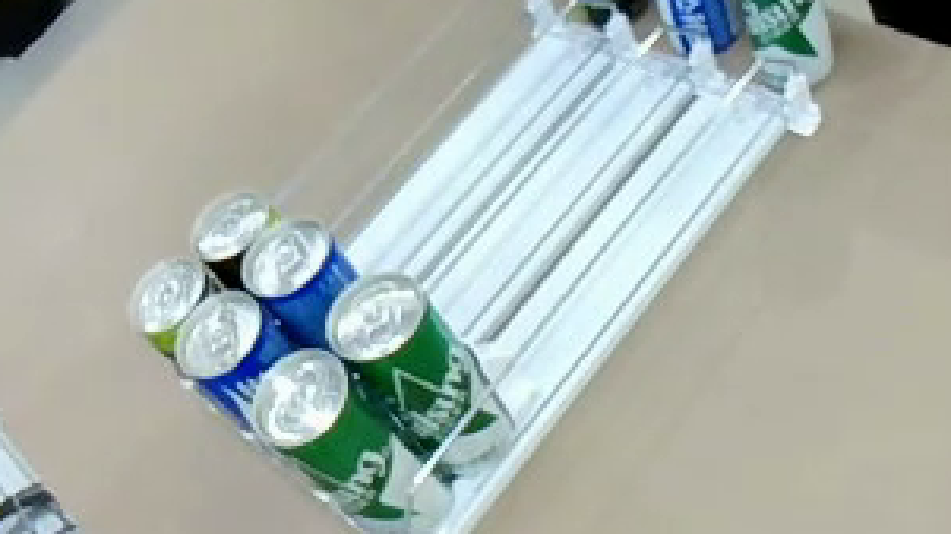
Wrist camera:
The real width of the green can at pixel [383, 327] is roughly 51 millimetres.
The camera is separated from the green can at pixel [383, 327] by 540 millimetres.
